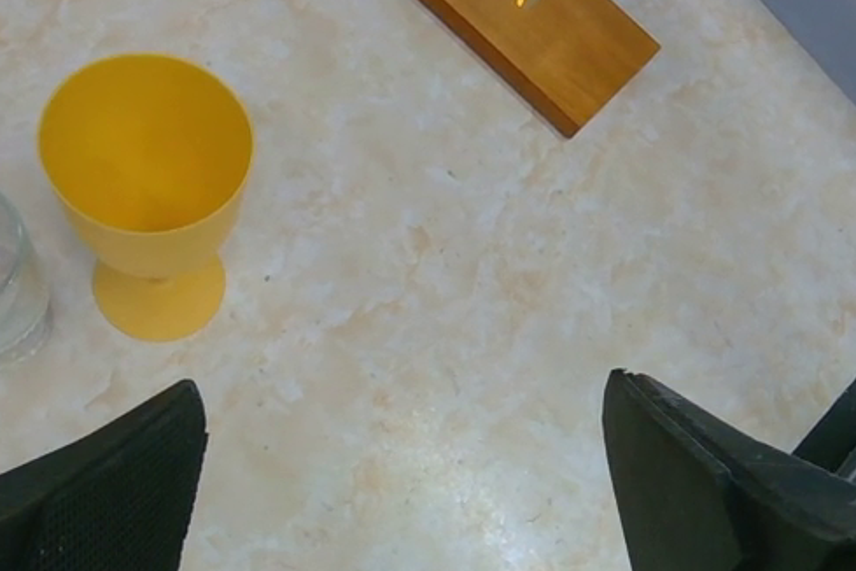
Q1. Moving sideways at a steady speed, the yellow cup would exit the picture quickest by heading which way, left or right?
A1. Left

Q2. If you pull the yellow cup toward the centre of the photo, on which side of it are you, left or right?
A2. Right

